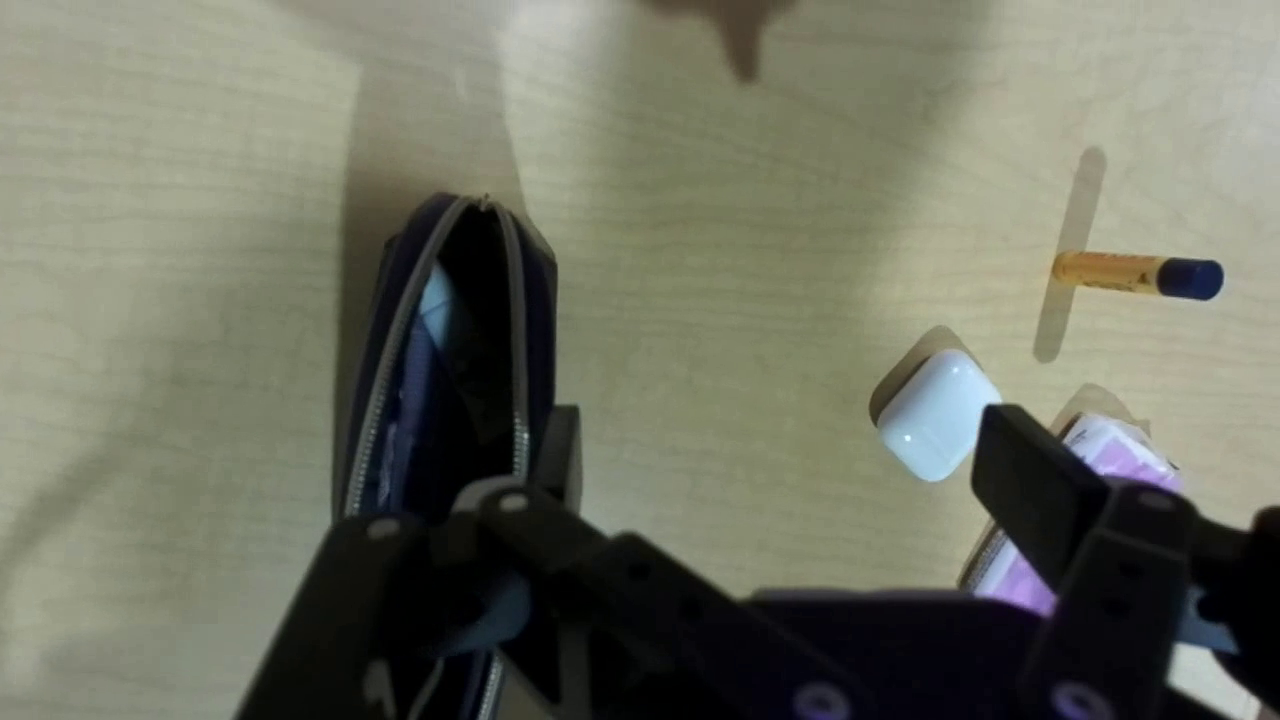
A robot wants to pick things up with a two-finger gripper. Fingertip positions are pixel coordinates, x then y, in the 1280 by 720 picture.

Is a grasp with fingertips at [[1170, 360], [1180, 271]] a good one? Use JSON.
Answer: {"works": false, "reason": "slips"}

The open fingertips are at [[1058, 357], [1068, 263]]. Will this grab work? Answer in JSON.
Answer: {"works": false, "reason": "misses"}

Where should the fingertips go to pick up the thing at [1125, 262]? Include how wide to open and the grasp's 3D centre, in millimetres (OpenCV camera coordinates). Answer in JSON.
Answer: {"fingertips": [[1127, 337], [1142, 211]], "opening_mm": 52, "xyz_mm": [203, -36, 304]}

